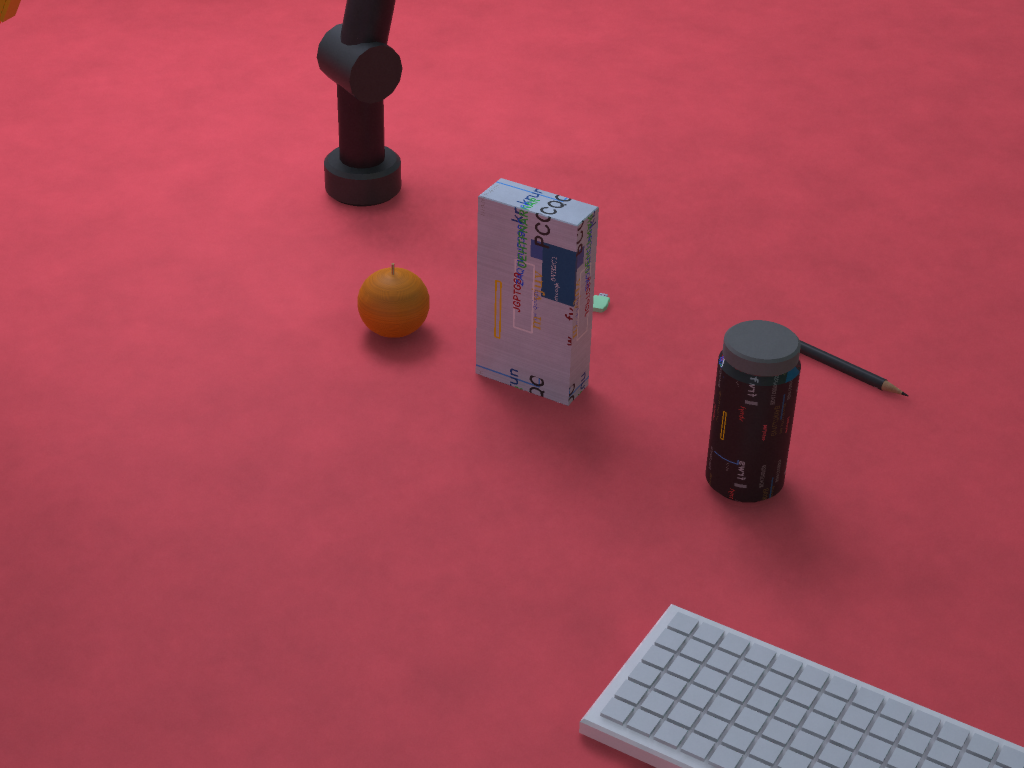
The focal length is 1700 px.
distant one of the jar located at [753, 410], the pen located at [848, 368]: the pen
camera-to-box located at [535, 289] distance: 1.34 m
pixel [209, 22] depth: 1.99 m
